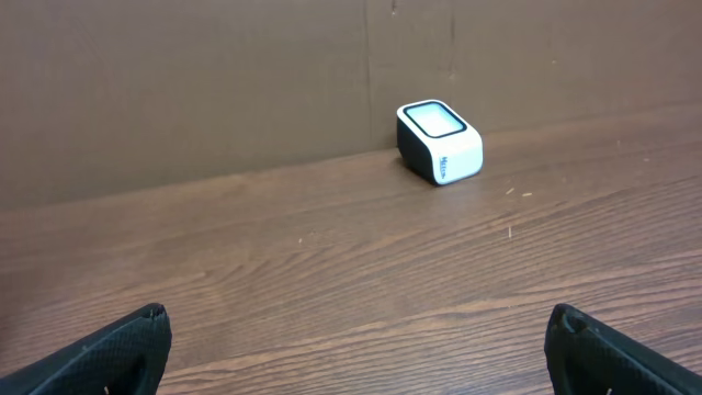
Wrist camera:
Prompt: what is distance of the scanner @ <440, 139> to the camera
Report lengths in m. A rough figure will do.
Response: Around 0.50 metres

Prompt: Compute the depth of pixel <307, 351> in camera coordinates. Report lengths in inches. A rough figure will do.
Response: Around 12 inches

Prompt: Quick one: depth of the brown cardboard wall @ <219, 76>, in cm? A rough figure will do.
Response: Around 56 centimetres

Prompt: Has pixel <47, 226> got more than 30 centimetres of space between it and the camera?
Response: Yes

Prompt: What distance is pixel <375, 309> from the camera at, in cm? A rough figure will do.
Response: Around 32 centimetres

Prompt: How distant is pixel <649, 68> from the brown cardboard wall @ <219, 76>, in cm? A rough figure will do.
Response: Around 79 centimetres

